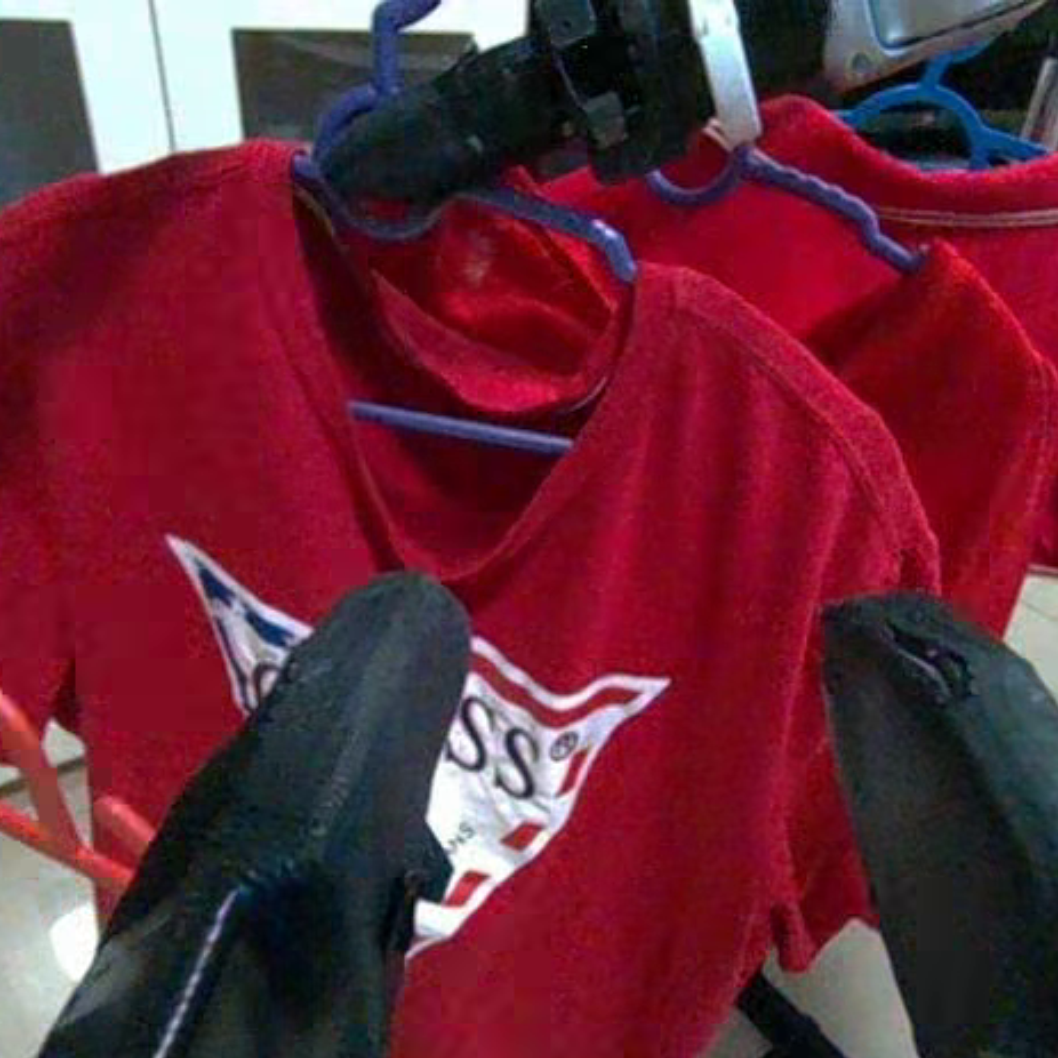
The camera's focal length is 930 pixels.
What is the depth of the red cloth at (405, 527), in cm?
35.6
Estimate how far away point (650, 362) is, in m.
0.281
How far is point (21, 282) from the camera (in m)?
0.308
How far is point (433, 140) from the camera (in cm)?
24.7
